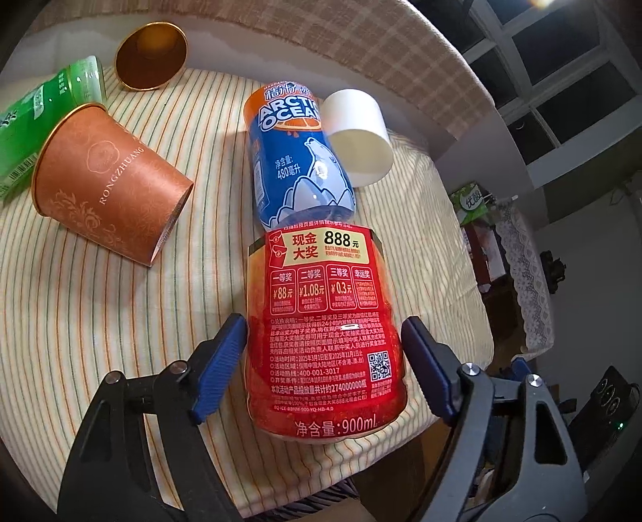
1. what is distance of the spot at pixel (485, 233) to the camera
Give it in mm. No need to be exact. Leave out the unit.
749
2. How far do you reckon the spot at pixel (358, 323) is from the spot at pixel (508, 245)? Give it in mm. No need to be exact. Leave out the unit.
1120
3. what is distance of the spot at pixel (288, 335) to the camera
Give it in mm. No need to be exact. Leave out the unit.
91
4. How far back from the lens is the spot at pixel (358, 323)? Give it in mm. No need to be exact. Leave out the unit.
93
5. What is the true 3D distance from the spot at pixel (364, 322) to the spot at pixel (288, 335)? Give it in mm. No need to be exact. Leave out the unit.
30
